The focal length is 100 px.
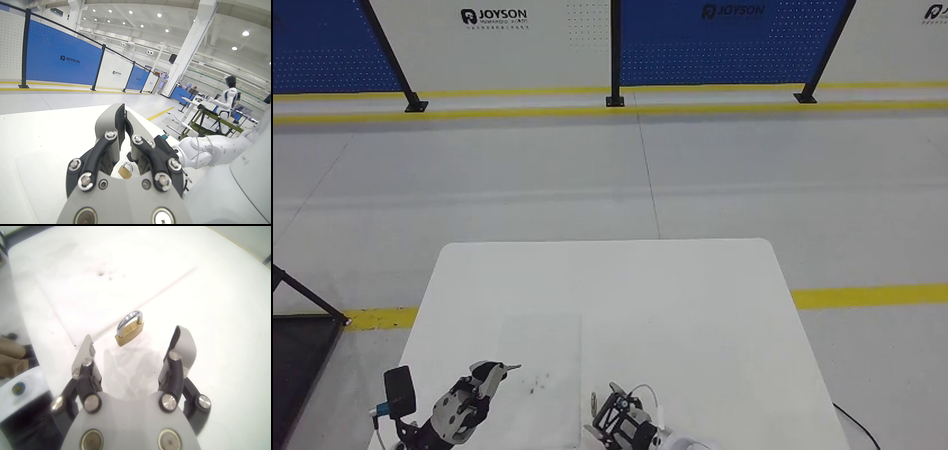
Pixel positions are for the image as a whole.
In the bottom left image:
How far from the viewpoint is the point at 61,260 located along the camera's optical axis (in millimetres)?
231

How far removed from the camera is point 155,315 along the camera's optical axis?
18.3cm

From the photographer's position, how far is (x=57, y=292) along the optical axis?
0.635 feet

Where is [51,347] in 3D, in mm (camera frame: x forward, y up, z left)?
(154, -21, 131)

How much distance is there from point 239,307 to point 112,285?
260 millimetres

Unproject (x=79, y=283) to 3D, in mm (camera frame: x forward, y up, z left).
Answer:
(204, 103, 114)

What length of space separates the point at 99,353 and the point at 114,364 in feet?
0.093

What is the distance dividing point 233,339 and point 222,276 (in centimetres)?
15.4

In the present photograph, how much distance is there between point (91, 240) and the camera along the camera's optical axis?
266 mm

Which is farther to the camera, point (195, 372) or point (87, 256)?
point (87, 256)

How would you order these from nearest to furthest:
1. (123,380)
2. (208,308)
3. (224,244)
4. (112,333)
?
1. (123,380)
2. (112,333)
3. (208,308)
4. (224,244)

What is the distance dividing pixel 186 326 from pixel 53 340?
8.75 inches

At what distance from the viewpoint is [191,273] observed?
0.224 meters

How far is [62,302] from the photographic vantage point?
18.5 centimetres

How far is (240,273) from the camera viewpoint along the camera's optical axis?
0.750ft

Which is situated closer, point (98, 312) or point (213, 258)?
point (98, 312)

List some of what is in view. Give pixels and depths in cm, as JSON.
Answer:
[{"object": "white tabletop", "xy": [190, 289], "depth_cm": 20.8}, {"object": "brass padlock", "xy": [129, 330], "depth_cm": 13.9}]

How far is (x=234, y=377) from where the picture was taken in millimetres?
148
